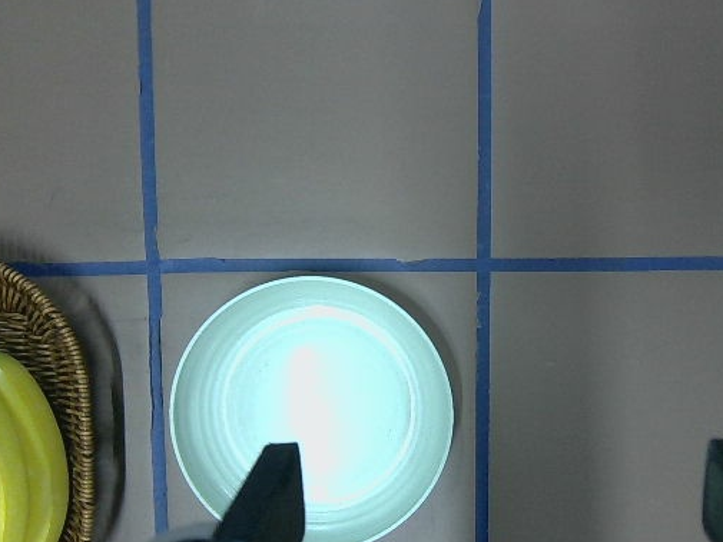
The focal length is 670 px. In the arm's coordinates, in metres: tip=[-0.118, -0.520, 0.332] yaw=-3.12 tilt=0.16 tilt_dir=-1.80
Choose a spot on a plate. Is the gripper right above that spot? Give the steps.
Plate: pixel (314, 361)
Where the gripper would land: (462, 331)
Gap right in the picture ≈ -0.107 m
Gap up in the picture ≈ -0.020 m
Picture right, in the arm's axes = (cos(yaw), sin(yaw)) = (cos(-3.12), sin(-3.12)) = (-1.000, -0.022)
Picture up, in the arm's axes = (-sin(yaw), cos(yaw)) = (0.022, -1.000)
Move = gap right × picture right + gap up × picture up = -0.107 × (-1.000, -0.022) + (-0.020) × (0.022, -1.000) = (0.107, 0.022) m
New position = tip + move = (-0.118, -0.520) + (0.107, 0.022) = (-0.011, -0.498) m
Length of the move = √(0.107² + 0.022²) = 0.109 m
Lined up (within 0.02 m)? 0.109 ≥ 0.02, so no
